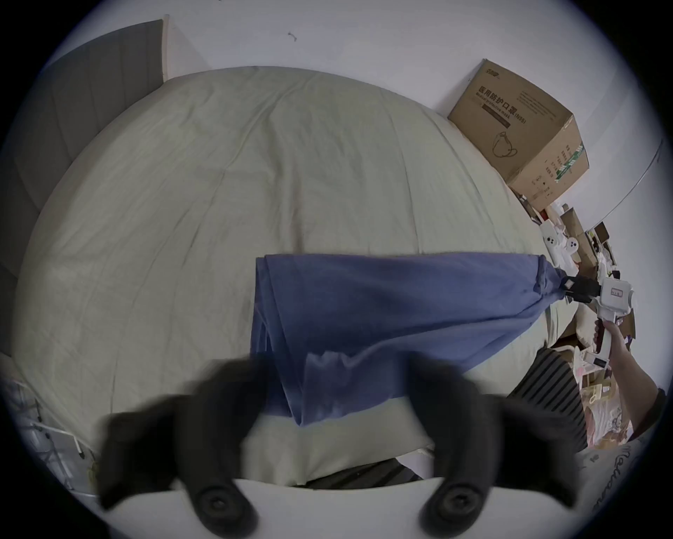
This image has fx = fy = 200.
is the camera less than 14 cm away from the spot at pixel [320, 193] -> no
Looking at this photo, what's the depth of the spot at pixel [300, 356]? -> around 13.3 cm
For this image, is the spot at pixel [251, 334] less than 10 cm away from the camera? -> no
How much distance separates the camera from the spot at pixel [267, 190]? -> around 20.1 cm
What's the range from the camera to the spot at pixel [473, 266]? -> around 23.1 cm
